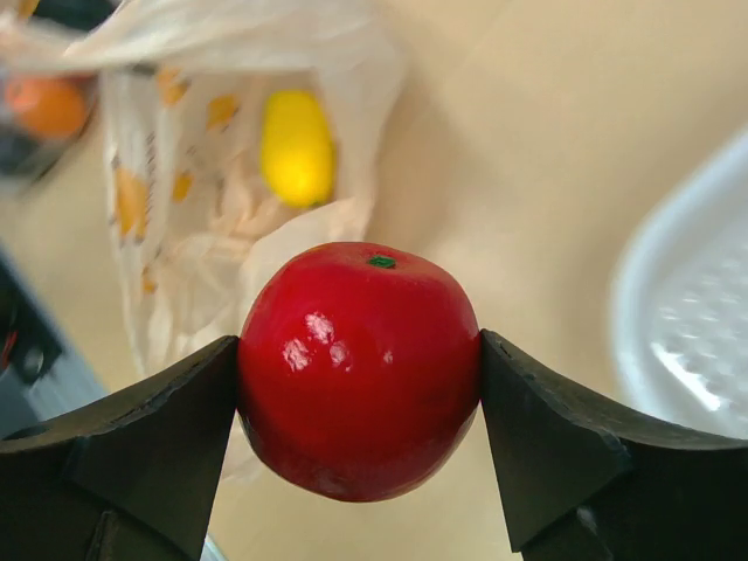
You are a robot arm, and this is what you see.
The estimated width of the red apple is 7 centimetres.
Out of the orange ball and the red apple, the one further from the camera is the orange ball.
